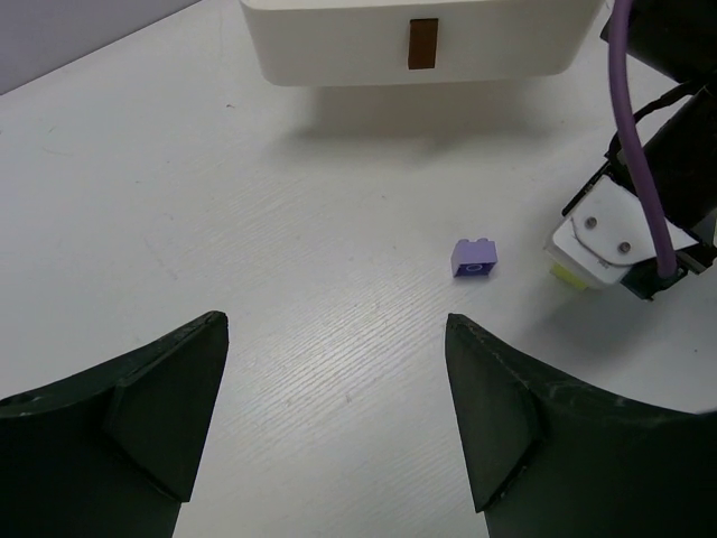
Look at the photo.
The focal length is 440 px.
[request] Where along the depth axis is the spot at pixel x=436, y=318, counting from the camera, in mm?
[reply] 375mm
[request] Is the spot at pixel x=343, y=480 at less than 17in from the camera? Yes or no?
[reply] Yes
